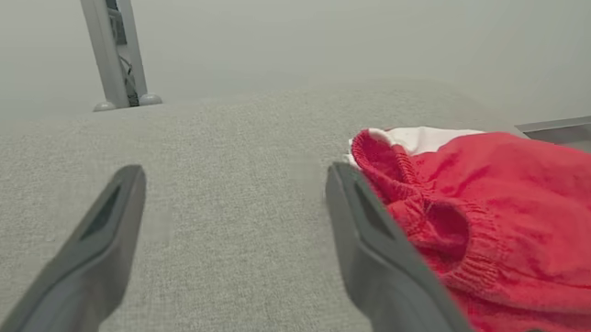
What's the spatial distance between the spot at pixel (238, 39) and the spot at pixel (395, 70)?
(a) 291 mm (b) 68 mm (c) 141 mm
(a) 291 mm
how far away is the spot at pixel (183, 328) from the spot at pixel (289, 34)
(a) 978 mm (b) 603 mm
(b) 603 mm
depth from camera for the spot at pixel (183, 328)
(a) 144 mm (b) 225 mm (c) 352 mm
(b) 225 mm
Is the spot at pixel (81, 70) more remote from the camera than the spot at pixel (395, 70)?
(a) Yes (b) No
(b) No
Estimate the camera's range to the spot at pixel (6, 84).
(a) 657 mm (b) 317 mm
(a) 657 mm
